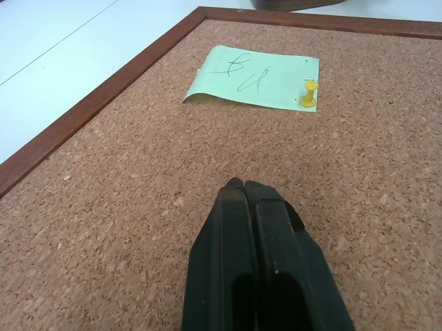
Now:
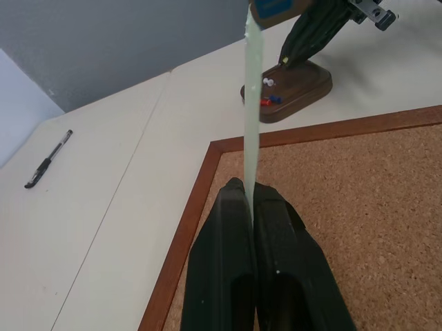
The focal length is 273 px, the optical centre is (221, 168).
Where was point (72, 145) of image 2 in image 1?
out of view
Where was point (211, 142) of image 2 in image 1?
[199, 7]
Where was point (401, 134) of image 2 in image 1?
[411, 41]
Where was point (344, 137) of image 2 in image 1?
[346, 32]
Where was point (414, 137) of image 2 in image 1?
[424, 46]
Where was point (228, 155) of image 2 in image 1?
[210, 22]
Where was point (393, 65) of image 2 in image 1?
out of view
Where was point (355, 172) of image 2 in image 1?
[344, 61]
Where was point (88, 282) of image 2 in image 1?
[2, 101]
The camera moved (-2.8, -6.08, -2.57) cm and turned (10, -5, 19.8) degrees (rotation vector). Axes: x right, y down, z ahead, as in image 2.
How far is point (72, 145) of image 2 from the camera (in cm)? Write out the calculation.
In image 1: out of view, so can't triangulate
Depth by eye ≈ 49.4 cm
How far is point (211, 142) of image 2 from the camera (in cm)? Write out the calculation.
In image 1: (199, 7)
Lens distortion: small
Without the rotation = (199, 7) rotated by (-10, 5, -19.8) degrees = (182, 77)
Parallax in y = 77 − 142 = -65 px
Pixels from centre = 77 − 168 = -91 px
Depth = (focal length × move down − pixels from centre × move ahead) ÷ parallax = (273 × (-6.08) − (-91) × (-2.57)) ÷ (-65) = (-1659.84 − 233.87) ÷ (-65) = -1893.71 ÷ (-65) = 29.1 cm
